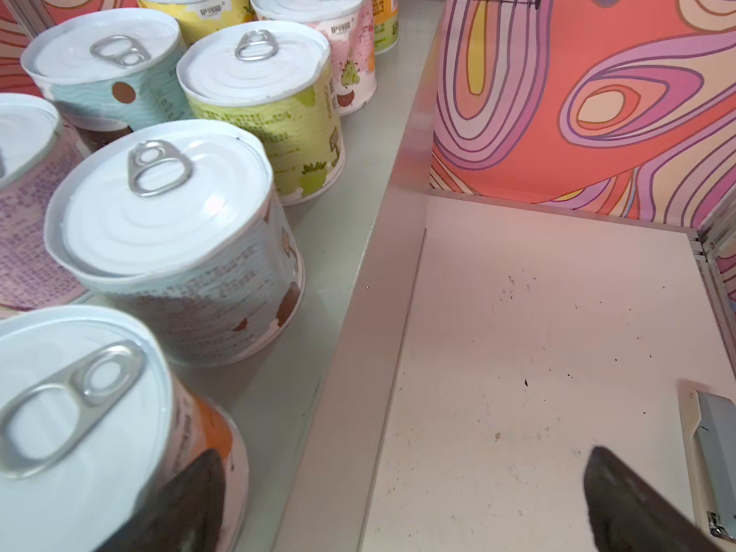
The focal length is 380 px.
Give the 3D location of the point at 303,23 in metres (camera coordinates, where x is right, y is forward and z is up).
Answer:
(-0.037, 0.218, 0.138)

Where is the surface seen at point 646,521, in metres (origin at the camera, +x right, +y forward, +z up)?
(0.053, 0.070, -0.043)

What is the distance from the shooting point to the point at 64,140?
0.559ft

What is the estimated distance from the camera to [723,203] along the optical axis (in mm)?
595

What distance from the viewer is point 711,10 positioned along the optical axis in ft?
1.380

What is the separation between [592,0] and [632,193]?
0.325 metres

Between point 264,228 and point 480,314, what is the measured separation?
0.482m

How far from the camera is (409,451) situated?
0.474 metres

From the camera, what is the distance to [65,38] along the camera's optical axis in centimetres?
21.3

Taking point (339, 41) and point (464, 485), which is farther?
point (464, 485)

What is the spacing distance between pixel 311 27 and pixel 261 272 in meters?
0.153

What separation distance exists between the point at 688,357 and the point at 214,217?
640 millimetres

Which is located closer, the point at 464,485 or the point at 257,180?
the point at 257,180

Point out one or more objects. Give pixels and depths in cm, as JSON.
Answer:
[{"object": "orange can", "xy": [22, 443], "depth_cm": 9.8}, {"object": "grey stapler", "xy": [730, 466], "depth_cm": 38.5}]

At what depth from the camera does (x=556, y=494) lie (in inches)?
17.17

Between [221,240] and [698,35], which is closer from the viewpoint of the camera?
[221,240]

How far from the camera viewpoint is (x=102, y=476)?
9.2 cm

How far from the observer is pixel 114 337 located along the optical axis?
111 mm
